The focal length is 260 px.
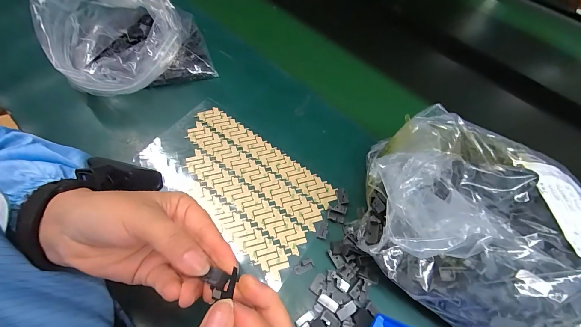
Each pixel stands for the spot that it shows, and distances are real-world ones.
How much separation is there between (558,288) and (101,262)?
1.060 feet

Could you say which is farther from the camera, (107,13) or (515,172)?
(107,13)

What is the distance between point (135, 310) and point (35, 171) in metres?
0.153

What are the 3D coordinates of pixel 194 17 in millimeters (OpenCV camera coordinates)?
(-169, -258, 466)

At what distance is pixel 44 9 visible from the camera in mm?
356

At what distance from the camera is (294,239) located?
0.308 meters

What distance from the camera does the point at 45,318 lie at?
7.08 inches

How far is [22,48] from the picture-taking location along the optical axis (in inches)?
17.29

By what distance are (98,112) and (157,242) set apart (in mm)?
309

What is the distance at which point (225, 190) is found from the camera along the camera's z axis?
332 mm

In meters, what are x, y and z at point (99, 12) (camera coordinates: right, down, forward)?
(-0.296, -0.234, 0.408)

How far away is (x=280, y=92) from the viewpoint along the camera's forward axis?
1.389ft

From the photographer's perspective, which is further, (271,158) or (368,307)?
(271,158)

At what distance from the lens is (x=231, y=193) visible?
0.330 m

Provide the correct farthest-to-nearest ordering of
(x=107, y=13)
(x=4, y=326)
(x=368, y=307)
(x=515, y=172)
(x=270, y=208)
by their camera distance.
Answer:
(x=107, y=13)
(x=270, y=208)
(x=368, y=307)
(x=515, y=172)
(x=4, y=326)

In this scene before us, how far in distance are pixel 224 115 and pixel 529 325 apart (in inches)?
15.24

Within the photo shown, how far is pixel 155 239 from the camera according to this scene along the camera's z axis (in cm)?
16.4

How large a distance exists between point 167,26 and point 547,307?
0.497 meters

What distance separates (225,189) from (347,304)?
19.0 cm

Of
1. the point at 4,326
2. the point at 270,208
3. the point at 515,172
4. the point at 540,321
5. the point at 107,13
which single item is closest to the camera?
the point at 4,326

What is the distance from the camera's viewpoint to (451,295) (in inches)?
8.26

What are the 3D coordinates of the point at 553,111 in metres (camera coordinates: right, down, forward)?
(0.507, -0.099, 0.506)

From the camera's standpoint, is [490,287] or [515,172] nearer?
[490,287]
